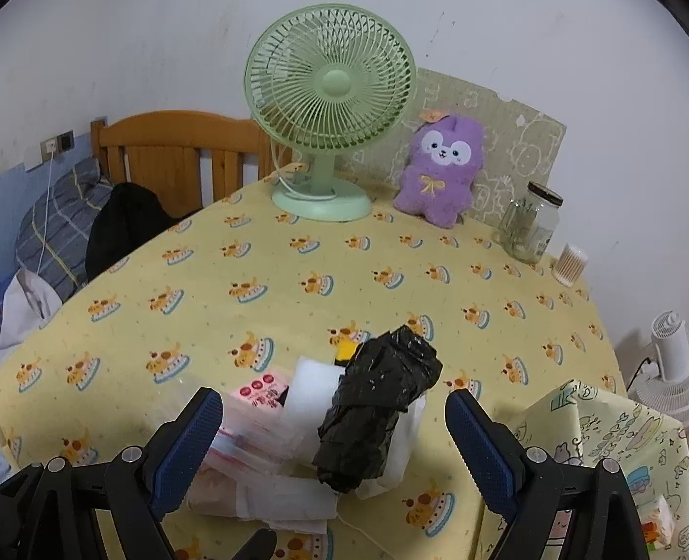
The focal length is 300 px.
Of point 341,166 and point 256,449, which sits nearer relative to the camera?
point 256,449

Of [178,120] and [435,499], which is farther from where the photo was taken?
[178,120]

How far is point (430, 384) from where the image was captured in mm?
170

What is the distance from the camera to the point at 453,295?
0.354 m

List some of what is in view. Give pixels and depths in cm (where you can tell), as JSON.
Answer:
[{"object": "green desk fan", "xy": [331, 99], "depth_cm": 31.1}, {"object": "wooden bed headboard", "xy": [175, 157], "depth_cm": 74.7}, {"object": "table", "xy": [520, 346], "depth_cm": 30.0}, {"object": "glass jar", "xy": [532, 227]}, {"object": "crumpled black plastic bag", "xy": [377, 409], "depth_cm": 14.0}, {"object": "white floor fan", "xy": [680, 370]}]

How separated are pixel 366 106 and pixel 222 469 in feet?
1.295

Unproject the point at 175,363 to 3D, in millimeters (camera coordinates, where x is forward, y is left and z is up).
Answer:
(214, 141, -67)

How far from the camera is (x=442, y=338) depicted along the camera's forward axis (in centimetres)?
29.1

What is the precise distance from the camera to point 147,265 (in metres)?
0.306

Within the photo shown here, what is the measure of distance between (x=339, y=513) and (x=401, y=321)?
0.646 feet

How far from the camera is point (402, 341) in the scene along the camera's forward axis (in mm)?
178

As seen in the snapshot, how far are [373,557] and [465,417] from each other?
12.6 centimetres

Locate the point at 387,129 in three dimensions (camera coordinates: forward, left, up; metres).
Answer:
(0.376, -0.060, 0.210)

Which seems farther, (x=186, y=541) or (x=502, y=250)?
(x=502, y=250)

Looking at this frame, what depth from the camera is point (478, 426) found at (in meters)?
0.083

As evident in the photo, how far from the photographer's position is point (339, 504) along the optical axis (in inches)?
5.96

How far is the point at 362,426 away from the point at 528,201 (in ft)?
1.586

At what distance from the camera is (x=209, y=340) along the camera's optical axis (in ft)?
0.790
